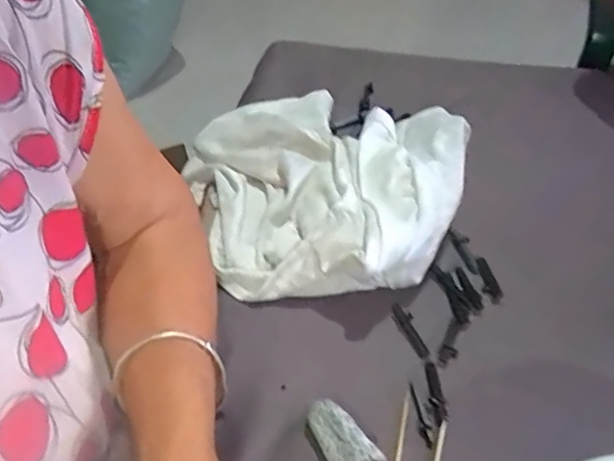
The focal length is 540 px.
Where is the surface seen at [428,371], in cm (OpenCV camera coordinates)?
(7.2, 8.3, 31.9)

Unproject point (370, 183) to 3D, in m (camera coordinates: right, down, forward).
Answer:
(0.042, -0.032, 0.364)

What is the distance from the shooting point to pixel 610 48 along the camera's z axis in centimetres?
61.6

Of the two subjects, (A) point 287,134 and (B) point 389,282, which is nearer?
(B) point 389,282

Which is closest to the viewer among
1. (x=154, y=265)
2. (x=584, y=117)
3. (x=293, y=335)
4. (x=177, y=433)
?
(x=177, y=433)

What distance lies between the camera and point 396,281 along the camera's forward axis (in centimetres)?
34.6

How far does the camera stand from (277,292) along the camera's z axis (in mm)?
350

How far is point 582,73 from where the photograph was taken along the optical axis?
0.517m

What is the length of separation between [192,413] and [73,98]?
0.151 meters

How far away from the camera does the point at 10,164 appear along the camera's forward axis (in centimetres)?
21.9

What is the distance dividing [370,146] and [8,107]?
23.9 centimetres

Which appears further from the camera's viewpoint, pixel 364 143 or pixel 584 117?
pixel 584 117

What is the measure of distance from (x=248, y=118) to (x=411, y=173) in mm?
168

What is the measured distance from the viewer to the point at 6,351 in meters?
0.215

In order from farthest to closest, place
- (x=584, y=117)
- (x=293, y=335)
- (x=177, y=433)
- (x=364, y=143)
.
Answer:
(x=584, y=117) > (x=364, y=143) > (x=293, y=335) > (x=177, y=433)

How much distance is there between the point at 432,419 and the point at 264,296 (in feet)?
0.413

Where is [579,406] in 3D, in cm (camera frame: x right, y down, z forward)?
(15.2, 9.8, 30.4)

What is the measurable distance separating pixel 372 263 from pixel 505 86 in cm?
31.2

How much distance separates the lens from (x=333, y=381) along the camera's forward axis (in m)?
0.313

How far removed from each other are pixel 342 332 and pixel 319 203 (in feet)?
0.288

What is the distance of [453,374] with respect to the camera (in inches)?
12.65

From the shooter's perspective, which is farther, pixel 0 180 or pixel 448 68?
pixel 448 68

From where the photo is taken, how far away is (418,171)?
0.363 m
